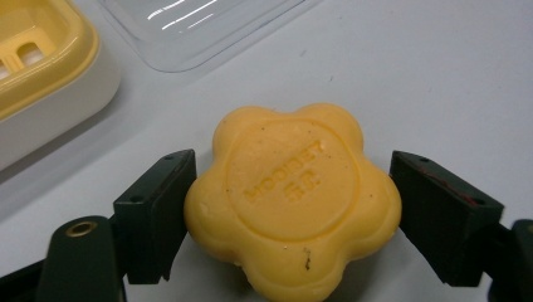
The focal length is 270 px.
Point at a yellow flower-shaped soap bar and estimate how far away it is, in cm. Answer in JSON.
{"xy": [293, 204], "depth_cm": 6.8}
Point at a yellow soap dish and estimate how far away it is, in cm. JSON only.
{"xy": [59, 73], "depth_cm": 10.1}
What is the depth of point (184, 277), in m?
0.098
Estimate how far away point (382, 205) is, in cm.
6.6
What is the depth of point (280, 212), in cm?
6.7
